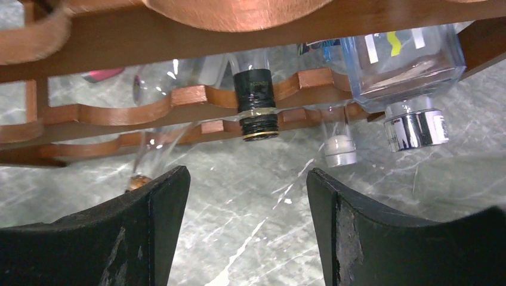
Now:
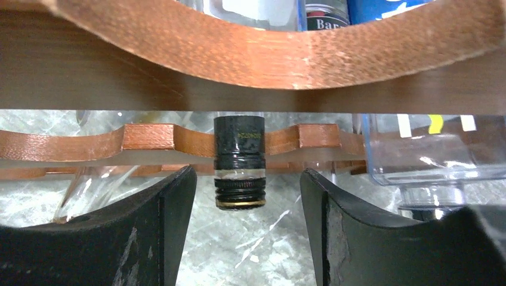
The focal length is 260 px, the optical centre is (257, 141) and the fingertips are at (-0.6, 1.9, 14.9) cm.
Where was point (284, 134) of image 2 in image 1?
[288, 82]
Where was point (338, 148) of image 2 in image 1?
[332, 85]
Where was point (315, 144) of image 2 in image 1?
[313, 84]
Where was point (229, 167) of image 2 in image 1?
[247, 109]
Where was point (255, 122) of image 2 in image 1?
[262, 73]
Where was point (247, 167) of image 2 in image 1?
[261, 106]
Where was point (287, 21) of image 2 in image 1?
out of view
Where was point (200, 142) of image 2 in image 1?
[225, 97]
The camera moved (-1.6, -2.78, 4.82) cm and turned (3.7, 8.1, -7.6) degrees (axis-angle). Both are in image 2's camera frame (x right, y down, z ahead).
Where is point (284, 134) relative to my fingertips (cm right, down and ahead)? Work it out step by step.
Same point in image 1: (288, 82)
Lens distortion: small
Without the rotation = (288, 82) rotated by (-3.7, -8.1, 7.6) degrees = (257, 102)
Parallax in y = 102 - 134 = -32 px
Pixels from centre = 102 - 141 = -39 px
Depth = (focal length * move down - pixels from centre * move ahead) / parallax = (260 * (-2.78) - (-39) * 4.82) / (-32) = (-722.8 - (-187.98)) / (-32) = -534.82 / (-32) = 16.7 cm
Right of the camera = (x - centre x) * depth / focal length = (284 - 257) * 16.7 / 260 = 1.7 cm
Down from the camera = (y - centre y) * depth / focal length = (134 - 141) * 16.7 / 260 = -0.4 cm
Offset = (right, down, depth) - fingertips = (1.7, -0.4, 16.7) - (-0.6, 1.9, 14.9) = (2.3, -2.3, 1.8) cm
Is that point where the fingertips would close? no
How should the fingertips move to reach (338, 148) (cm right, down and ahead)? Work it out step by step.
Same point in image 1: (332, 85)
Lens distortion: small
Without the rotation = (332, 85) rotated by (-3.7, -8.1, 7.6) degrees = (298, 111)
Parallax in x = 298 - 338 = -40 px
Pixels from centre = 298 - 257 = 41 px
Depth = (focal length * move right - pixels from centre * move ahead) / parallax = (260 * (-1.6) - 41 * 4.82) / (-40) = (-416 - 197.62) / (-40) = -613.62 / (-40) = 15.3 cm
Right of the camera = (x - centre x) * depth / focal length = (338 - 257) * 15.3 / 260 = 4.8 cm
Down from the camera = (y - centre y) * depth / focal length = (148 - 141) * 15.3 / 260 = 0.4 cm
Offset = (right, down, depth) - fingertips = (4.8, 0.4, 15.3) - (-0.6, 1.9, 14.9) = (5.4, -1.5, 0.4) cm
Is that point where the fingertips would close? no
